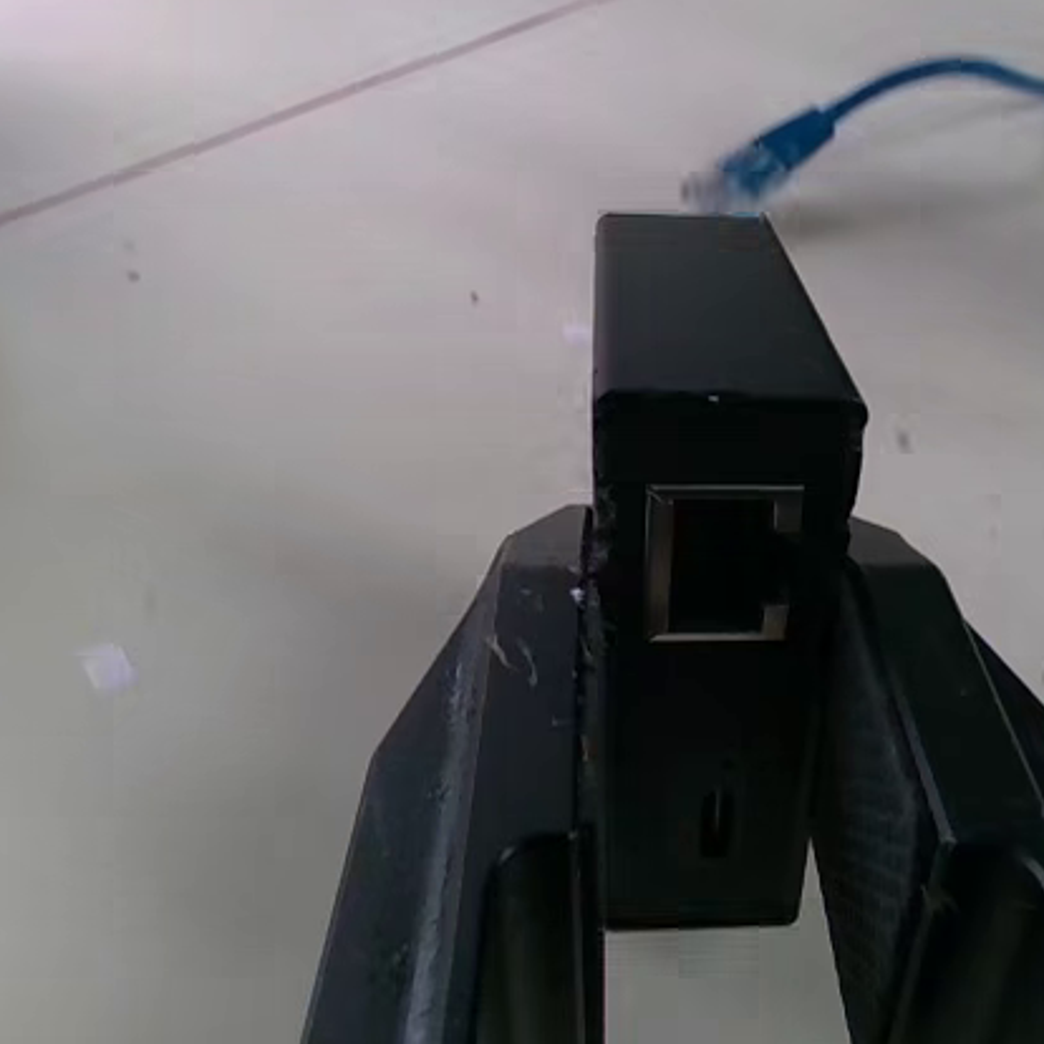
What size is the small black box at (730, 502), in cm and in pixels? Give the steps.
Physical size: about 6.8 cm
Edges: (730, 220), (730, 924)
Apparent size = 924 - 220 = 704 px
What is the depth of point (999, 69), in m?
0.298
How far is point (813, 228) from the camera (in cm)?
21.5
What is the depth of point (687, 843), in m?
0.084
